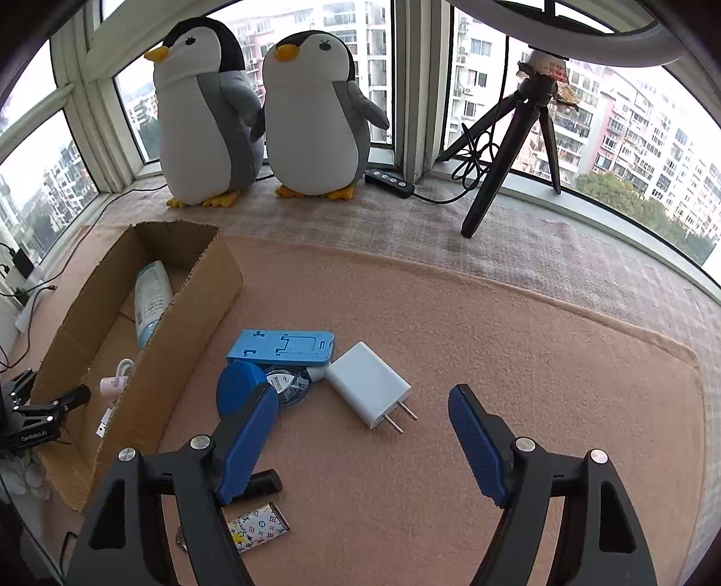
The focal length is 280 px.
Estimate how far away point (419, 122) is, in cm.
26.3
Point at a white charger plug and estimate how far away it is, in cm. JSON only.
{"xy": [370, 391], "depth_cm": 16.4}
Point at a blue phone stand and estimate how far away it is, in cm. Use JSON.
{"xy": [282, 347], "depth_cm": 19.2}
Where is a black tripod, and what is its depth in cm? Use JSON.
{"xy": [510, 135], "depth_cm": 19.7}
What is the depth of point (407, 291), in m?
0.233
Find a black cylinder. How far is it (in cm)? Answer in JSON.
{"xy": [266, 480], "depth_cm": 14.1}
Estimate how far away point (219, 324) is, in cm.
22.1
